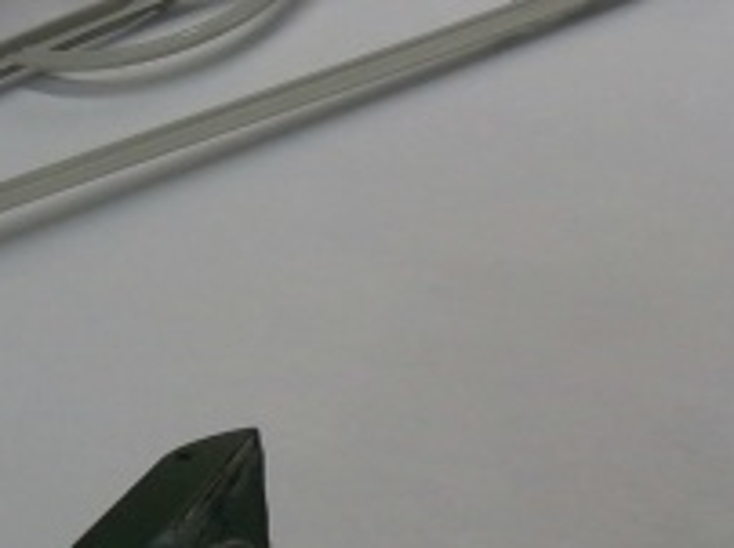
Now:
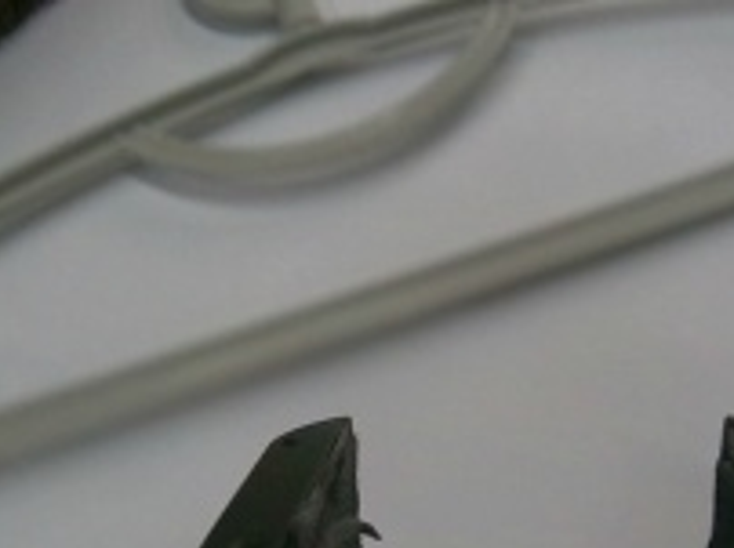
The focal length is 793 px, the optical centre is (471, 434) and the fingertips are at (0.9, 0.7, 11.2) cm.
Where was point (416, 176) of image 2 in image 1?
[242, 64]
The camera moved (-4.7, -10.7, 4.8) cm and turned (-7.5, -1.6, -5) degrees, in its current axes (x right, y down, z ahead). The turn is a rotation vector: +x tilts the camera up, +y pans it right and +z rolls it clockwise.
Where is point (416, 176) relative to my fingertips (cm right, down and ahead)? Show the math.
In image 1: (242, 64)
Lens distortion: small
Corrected for the turn = (242, 64) rotated by (7.5, 1.6, 5) degrees = (289, -87)
Parallax in y = -87 - 176 = -263 px
Pixels from centre = -87 - 434 = -521 px
Depth = (focal length * move down - pixels from centre * move ahead) / parallax = (793 * (-10.7) - (-521) * 4.8) / (-263) = (-8485.1 - (-2500.8)) / (-263) = -5984.3 / (-263) = 22.8 cm
Right of the camera = (x - centre x) * depth / focal length = (416 - 471) * 22.8 / 793 = -1.6 cm
Down from the camera = (y - centre y) * depth / focal length = (176 - 434) * 22.8 / 793 = -7.4 cm
Offset = (right, down, depth) - fingertips = (-1.6, -7.4, 22.8) - (0.9, 0.7, 11.2) = (-2.5, -8.1, 11.6) cm
Between the fingers? no
